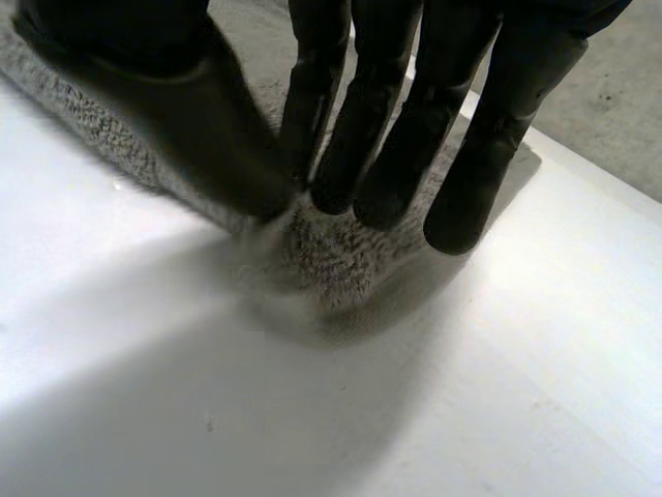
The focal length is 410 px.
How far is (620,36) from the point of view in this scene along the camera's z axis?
51.8 centimetres

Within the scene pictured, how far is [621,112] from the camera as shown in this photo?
0.54 meters

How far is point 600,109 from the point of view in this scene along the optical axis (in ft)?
1.81

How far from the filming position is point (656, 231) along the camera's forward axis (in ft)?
1.48

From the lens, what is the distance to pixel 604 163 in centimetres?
56.2

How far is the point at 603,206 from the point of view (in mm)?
455

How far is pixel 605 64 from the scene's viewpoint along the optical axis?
1.753ft

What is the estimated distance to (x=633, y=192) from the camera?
52.0cm
